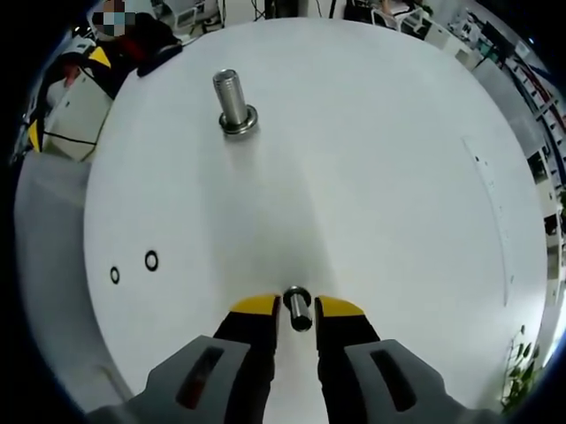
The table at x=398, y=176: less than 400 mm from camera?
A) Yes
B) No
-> A)
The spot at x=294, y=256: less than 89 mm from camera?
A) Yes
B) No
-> B)
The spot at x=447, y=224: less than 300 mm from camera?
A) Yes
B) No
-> A)
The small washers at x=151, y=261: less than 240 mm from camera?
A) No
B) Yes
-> B)
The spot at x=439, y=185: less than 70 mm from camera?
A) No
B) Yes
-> A)
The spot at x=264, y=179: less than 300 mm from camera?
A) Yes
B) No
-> A)
